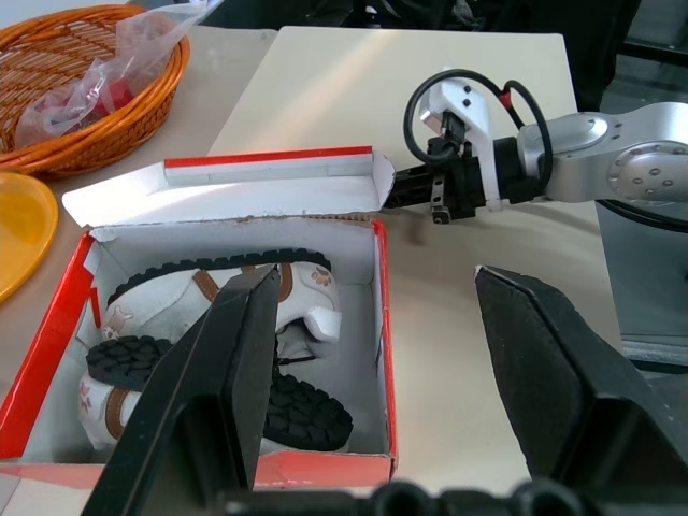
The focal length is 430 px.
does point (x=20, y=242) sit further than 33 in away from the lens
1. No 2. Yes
1
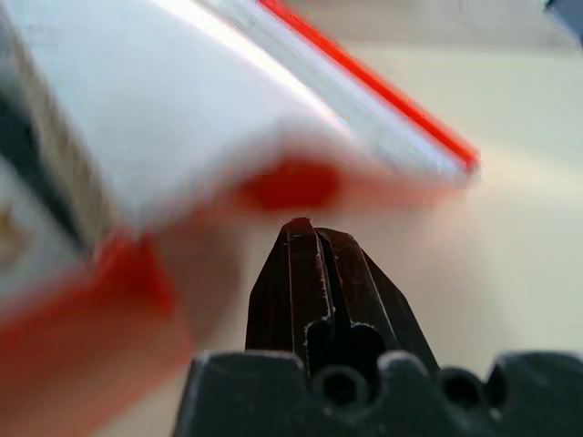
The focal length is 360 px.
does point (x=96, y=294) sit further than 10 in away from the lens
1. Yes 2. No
2
